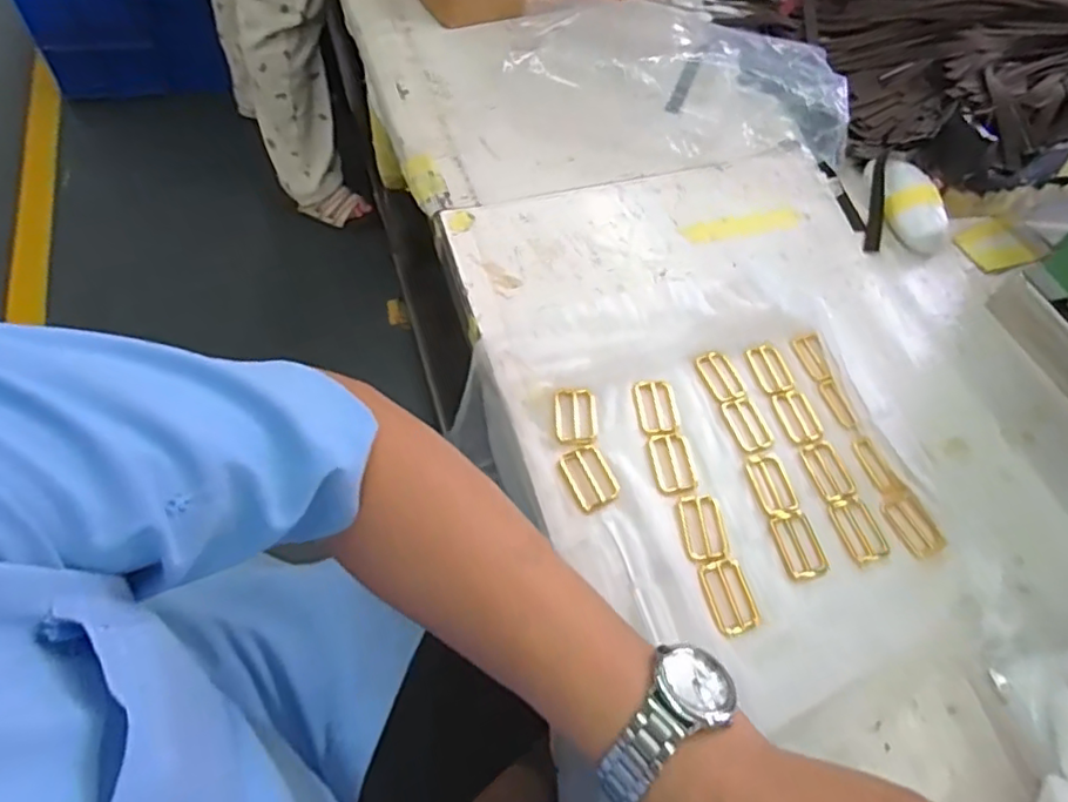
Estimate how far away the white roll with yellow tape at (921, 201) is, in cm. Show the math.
Opposite edges: (898, 159), (928, 255)
Physical size ≈ 10.4 cm
Apparent size = √((928 - 898)² + (255 - 159)²) = 101 px
Focal length ≈ 680 px
Depth = focal length × physical size / apparent size = 680 × 10.4 / 101 = 70.0 cm
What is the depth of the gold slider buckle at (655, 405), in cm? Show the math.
Opposite edges: (655, 381), (655, 435)
Physical size ≈ 4.2 cm
Apparent size = 435 - 381 = 54 px
Depth = focal length × physical size / apparent size = 680 × 4.2 / 54 = 52.9 cm
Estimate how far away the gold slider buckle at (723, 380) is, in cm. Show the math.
Opposite edges: (707, 353), (734, 400)
Physical size ≈ 4.4 cm
Apparent size = √((734 - 707)² + (400 - 353)²) = 54 px
Depth = focal length × physical size / apparent size = 680 × 4.4 / 54 = 55.4 cm
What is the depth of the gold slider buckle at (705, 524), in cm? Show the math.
Opposite edges: (693, 496), (710, 560)
Physical size ≈ 4.6 cm
Apparent size = √((710 - 693)² + (560 - 496)²) = 66 px
Depth = focal length × physical size / apparent size = 680 × 4.6 / 66 = 47.4 cm
